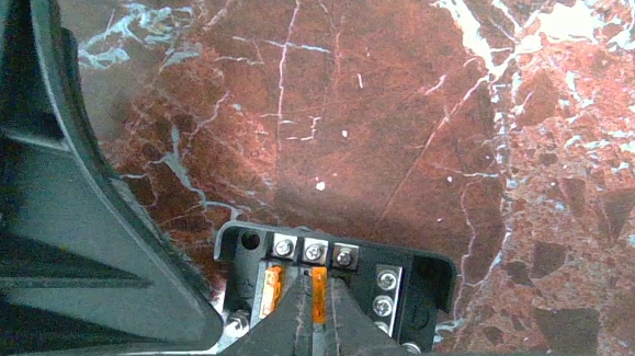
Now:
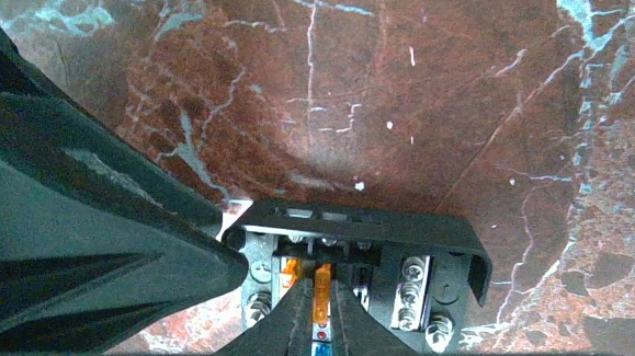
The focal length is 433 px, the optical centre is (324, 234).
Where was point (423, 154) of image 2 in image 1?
[373, 157]
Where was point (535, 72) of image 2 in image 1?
[455, 91]
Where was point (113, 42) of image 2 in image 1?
[125, 73]
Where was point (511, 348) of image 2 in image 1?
[472, 348]
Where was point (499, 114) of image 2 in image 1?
[432, 123]
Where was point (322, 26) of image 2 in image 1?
[291, 60]
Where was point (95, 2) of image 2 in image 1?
[117, 45]
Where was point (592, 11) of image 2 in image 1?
[490, 49]
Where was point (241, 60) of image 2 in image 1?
[226, 85]
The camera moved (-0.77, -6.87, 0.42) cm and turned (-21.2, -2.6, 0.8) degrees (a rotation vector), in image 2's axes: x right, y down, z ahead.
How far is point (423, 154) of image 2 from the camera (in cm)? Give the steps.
Same point in image 1: (373, 157)
Lens distortion: small
With the camera's turn undone = (373, 157) rotated by (21.2, 2.6, -0.8) degrees = (400, -31)
Shift in y = -31 − 154 = -185 px
Pixels from centre = -31 − 234 = -265 px
Depth = (focal length × move down − pixels from centre × move ahead) / shift = (433 × (-6.87) − (-265) × 0.42) / (-185) = (-2974.71 − (-111.3)) / (-185) = -2863.41 / (-185) = 15.5 cm
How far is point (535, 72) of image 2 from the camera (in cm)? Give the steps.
Same point in image 1: (455, 91)
Lens distortion: small
With the camera's turn undone = (455, 91) rotated by (21.2, 2.6, -0.8) degrees = (507, -130)
Shift in y = -130 − 72 = -202 px
Pixels from centre = -130 − 234 = -364 px
Depth = (focal length × move down − pixels from centre × move ahead) / shift = (433 × (-6.87) − (-364) × 0.42) / (-202) = (-2974.71 − (-152.88)) / (-202) = -2821.83 / (-202) = 14.0 cm
